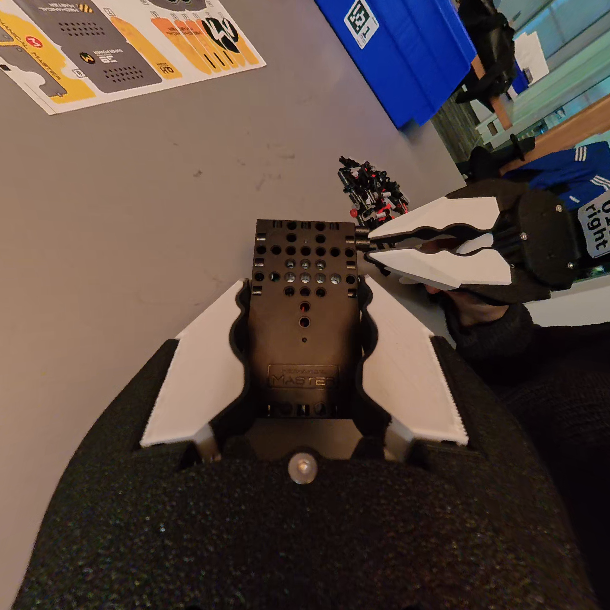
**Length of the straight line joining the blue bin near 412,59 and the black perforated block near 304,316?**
around 15.9 inches

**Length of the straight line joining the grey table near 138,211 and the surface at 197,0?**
around 8.1 inches

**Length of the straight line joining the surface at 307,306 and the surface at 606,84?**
around 271.5 inches

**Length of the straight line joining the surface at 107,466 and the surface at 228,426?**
around 1.0 inches

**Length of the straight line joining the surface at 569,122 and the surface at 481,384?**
around 117.0 inches

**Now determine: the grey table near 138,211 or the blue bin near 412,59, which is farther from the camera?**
the blue bin

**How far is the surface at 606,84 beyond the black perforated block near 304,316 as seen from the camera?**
around 150.1 inches

